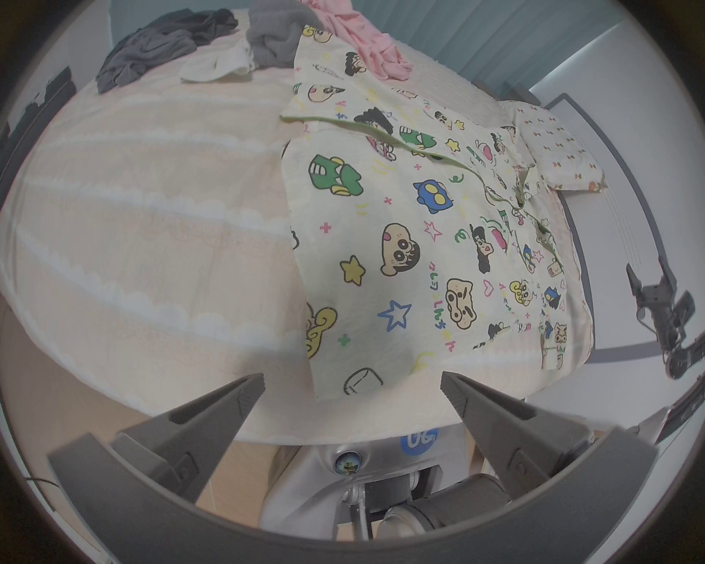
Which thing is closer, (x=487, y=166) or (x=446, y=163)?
(x=446, y=163)

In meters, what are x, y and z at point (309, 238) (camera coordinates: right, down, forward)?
(-0.029, -0.030, 0.127)

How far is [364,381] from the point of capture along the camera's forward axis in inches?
4.91

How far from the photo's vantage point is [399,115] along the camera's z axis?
0.200 meters

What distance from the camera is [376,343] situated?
0.133m

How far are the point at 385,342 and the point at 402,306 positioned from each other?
2.9 centimetres

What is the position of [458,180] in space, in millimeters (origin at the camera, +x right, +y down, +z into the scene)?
(142, -134, 213)

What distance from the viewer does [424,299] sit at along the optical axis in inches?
5.89

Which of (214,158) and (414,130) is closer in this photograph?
(214,158)

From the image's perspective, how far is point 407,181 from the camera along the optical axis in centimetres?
17.8

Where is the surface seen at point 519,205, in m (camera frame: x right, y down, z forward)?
(0.320, -0.147, 0.274)

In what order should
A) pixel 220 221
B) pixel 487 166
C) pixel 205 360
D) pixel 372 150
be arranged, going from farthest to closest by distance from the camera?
pixel 487 166 → pixel 372 150 → pixel 220 221 → pixel 205 360

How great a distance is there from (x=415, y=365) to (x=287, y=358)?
97 millimetres

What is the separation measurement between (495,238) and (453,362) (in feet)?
0.597

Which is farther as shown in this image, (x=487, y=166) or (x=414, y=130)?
(x=487, y=166)

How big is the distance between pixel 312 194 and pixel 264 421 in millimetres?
164

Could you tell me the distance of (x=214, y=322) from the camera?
0.335ft

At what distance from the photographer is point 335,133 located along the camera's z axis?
15.5cm

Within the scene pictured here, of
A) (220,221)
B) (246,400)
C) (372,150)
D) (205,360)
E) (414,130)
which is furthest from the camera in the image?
(414,130)

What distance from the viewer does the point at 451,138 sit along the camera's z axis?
0.716 ft

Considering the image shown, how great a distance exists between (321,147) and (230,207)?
94mm

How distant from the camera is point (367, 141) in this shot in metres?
0.168

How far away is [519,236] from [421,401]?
1.005 ft
